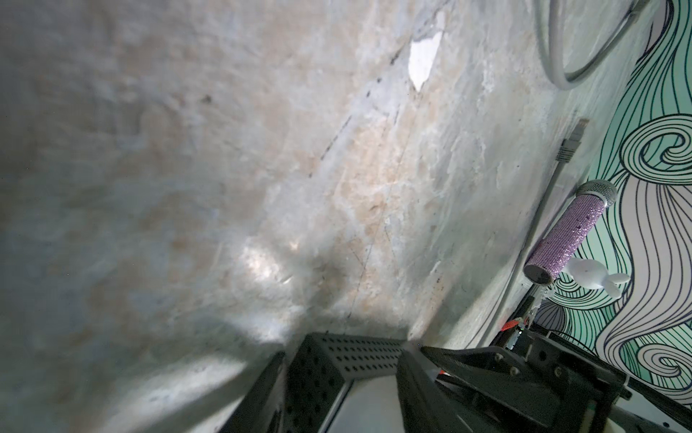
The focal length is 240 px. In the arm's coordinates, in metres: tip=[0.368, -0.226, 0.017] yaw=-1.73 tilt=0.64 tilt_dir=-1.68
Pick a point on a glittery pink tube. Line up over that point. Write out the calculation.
Glittery pink tube: at (558, 245)
Going straight down, the gripper lands at: (338, 363)
Offset right in the image ≈ 0.399 m
Offset up in the image ≈ -0.090 m (measured in the arm's xy plane; from this camera angle, the point appears above the landing spot)
Image right, in the arm's axes = (cos(yaw), sin(yaw)) = (cos(-1.73), sin(-1.73)) = (-0.159, -0.987)
Image up, in the arm's axes = (-sin(yaw), cos(yaw)) = (0.987, -0.159)
Move = offset right × image right + offset up × image up = 0.399 × (-0.159, -0.987) + (-0.090) × (0.987, -0.159) = (-0.152, -0.380) m
Target = tip + move = (0.368, -0.226) + (-0.152, -0.380) = (0.216, -0.606) m
Distance to move = √((-0.152)² + (-0.380)²) = 0.409 m
Lined up to begin with (within 0.02 m)? 0.409 ≥ 0.02, so no
